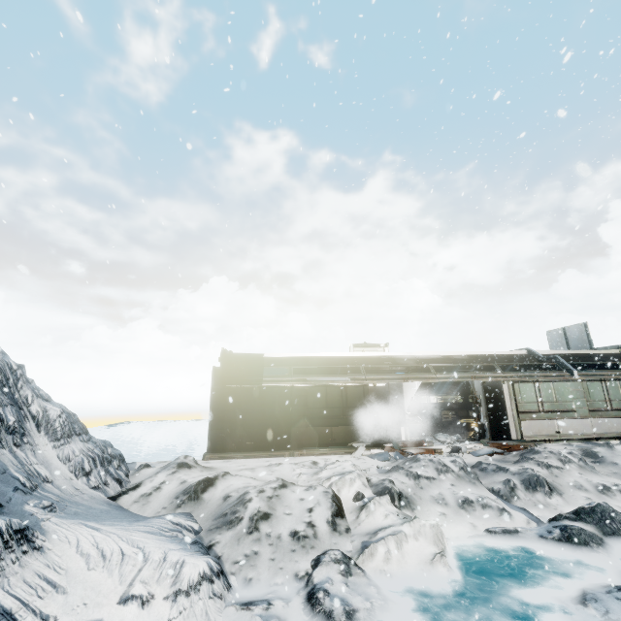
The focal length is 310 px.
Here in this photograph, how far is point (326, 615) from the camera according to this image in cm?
495

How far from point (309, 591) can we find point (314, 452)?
7.46 m

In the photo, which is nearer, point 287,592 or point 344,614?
point 344,614

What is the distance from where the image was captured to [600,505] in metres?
8.02

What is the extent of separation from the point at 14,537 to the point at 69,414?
5.48 metres

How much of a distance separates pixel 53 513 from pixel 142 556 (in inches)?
89.7

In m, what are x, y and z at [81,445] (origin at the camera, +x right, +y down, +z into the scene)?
(-6.63, 3.91, 8.97)

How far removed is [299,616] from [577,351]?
22.0 m

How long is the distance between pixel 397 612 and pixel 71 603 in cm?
516

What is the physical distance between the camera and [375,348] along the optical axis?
2089cm

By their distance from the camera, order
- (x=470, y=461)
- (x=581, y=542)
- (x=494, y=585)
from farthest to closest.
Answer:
1. (x=470, y=461)
2. (x=581, y=542)
3. (x=494, y=585)

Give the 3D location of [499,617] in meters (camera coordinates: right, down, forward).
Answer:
(3.21, 5.23, 5.29)

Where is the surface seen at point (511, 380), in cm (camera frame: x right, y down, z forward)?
(989, 346, 1526)

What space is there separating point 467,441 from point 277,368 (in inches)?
370

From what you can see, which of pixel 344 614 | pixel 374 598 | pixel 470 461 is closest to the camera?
pixel 344 614

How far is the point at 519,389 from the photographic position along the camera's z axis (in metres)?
15.1

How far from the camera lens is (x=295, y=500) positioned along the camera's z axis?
8.12 metres

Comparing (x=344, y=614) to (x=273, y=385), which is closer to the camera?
(x=344, y=614)

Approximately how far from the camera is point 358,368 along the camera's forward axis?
66.1 feet

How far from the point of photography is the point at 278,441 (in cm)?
1357

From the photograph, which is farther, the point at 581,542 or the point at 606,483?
the point at 606,483

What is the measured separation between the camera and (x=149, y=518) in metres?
7.89

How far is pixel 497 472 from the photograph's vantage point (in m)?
10.4
